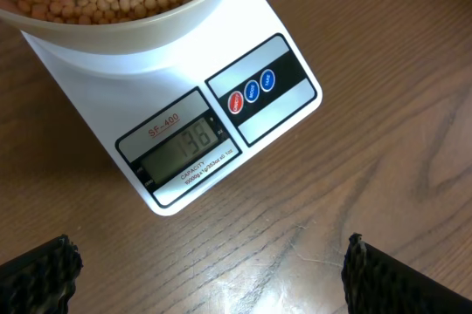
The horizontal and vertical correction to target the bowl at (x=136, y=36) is 2.9 centimeters to the left and 6.6 centimeters up.
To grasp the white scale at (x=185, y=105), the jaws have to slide left.
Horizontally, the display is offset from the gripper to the left.
